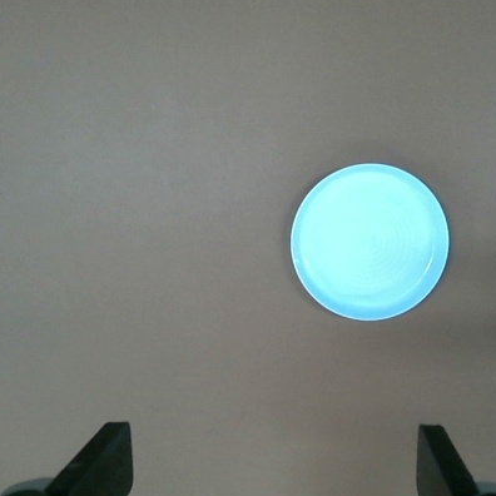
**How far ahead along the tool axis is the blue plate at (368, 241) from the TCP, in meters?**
About 0.430 m.

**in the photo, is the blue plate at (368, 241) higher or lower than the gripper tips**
Higher.

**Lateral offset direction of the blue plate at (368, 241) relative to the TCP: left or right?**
Right.

